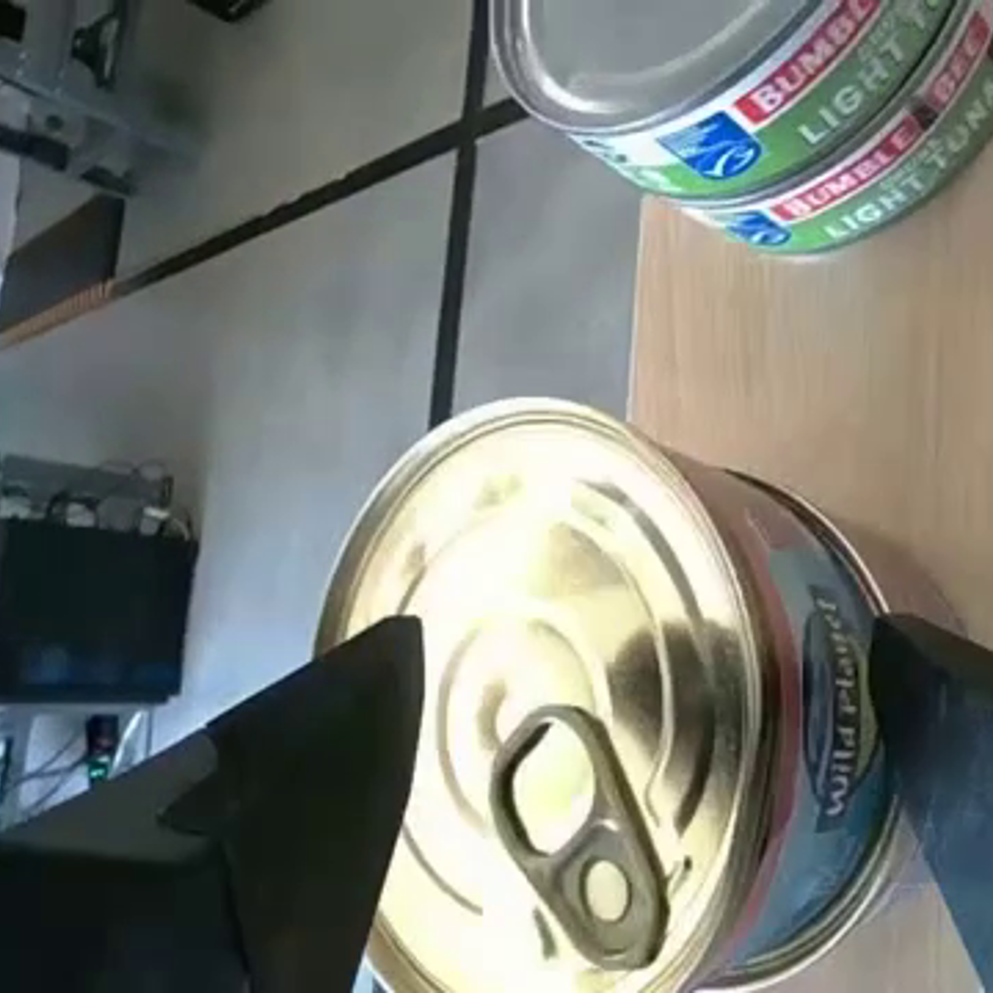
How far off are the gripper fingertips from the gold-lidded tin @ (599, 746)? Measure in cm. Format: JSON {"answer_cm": 1.3}
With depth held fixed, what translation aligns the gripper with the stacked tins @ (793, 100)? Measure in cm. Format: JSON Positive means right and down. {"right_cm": 2.5, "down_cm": -6.8}
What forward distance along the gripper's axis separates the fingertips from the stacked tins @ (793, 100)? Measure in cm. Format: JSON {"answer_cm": 6.1}
